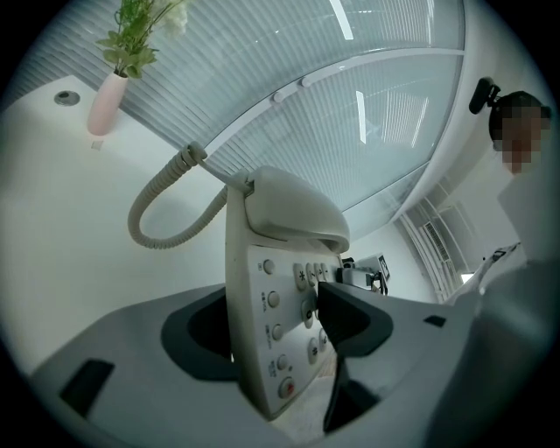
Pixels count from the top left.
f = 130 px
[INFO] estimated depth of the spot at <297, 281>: 8.2 cm
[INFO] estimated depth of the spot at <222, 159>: 44.0 cm
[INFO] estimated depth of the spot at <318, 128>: 43.7 cm
